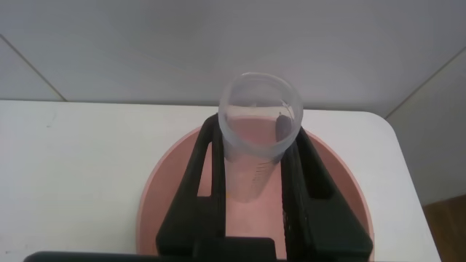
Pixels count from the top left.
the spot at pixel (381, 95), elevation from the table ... 2.3 centimeters
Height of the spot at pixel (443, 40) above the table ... 9.7 centimeters
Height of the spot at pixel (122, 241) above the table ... 0.0 centimeters
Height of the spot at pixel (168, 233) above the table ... 15.3 centimeters
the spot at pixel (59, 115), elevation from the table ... 0.0 centimeters
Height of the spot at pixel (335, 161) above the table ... 7.3 centimeters
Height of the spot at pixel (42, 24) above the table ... 10.3 centimeters
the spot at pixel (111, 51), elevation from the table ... 7.6 centimeters
